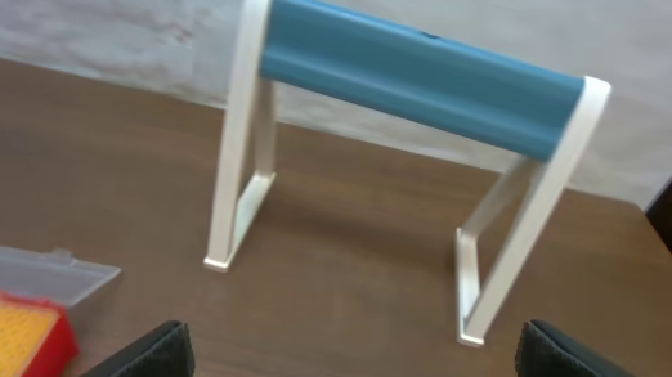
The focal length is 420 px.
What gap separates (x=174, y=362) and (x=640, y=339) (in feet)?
1.973

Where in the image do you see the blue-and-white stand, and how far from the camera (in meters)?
(419,71), 0.342 meters

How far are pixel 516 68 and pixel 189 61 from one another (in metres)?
0.491

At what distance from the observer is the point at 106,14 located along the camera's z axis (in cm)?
61.6

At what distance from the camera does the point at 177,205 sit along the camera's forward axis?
1.694ft

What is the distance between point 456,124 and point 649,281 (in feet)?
1.512

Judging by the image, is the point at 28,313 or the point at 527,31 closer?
the point at 28,313

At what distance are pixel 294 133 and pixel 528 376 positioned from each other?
0.611m

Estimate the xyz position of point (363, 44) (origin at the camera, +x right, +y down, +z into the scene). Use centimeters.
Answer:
(2.3, -11.6, 34.0)

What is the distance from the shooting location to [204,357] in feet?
1.263

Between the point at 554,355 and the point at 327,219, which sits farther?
the point at 327,219

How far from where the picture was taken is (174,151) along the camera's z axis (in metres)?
0.588

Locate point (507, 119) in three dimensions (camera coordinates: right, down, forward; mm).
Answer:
(144, -58, 347)

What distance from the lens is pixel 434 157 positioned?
70.7 centimetres

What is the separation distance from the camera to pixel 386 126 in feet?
2.253

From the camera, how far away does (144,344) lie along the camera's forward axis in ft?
0.272

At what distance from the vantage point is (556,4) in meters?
0.558

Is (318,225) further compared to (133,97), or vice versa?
(133,97)
